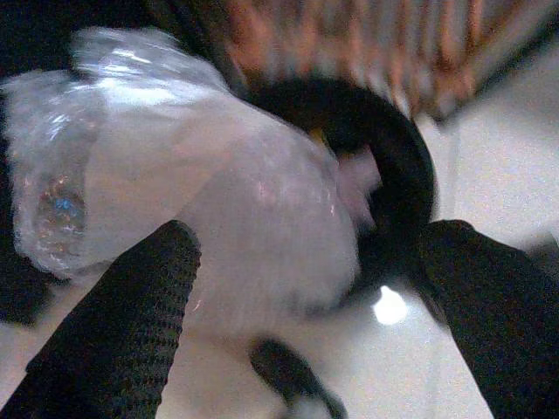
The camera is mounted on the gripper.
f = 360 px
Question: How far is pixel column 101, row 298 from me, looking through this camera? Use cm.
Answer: 6.8 centimetres.

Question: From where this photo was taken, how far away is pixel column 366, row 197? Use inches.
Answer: 17.4 inches.

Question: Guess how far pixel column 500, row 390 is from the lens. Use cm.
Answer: 6.4 centimetres.

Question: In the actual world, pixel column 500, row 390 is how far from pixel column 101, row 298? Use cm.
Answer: 7.7 centimetres.

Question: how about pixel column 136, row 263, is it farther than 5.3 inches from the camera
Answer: No.

